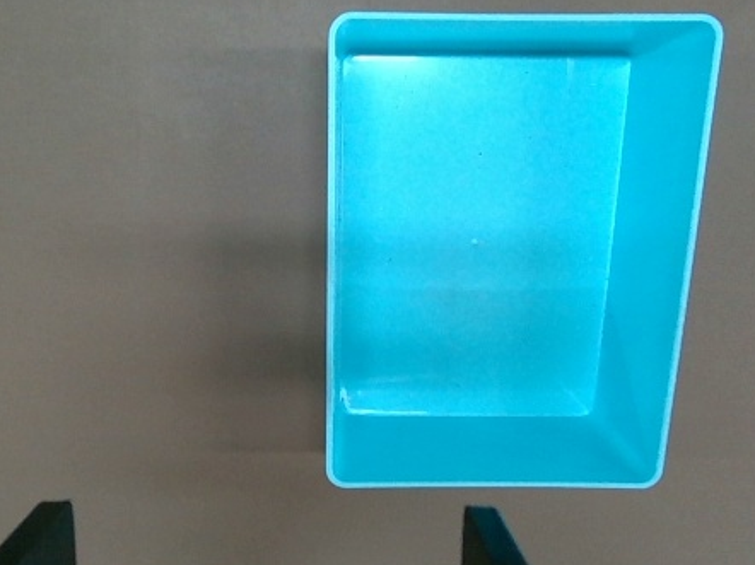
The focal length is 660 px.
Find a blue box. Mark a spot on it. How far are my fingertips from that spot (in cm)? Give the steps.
Where the fingertips would meet: pixel (275, 523), depth ≈ 16.4 cm
Blue box: pixel (516, 156), depth ≈ 51.4 cm
Ahead = object depth - fingertip depth = 51.4 - 16.4 = 35.0 cm
Right of the fingertips ≈ 16.5 cm
Down from the fingertips ≈ -15.8 cm
Straight-line distance = √(ahead² + right² + down²) = √(35.0² + 16.5² + (-15.8)²) = 41.8 cm
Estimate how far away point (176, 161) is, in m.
0.517
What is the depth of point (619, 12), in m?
0.487
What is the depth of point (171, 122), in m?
0.510
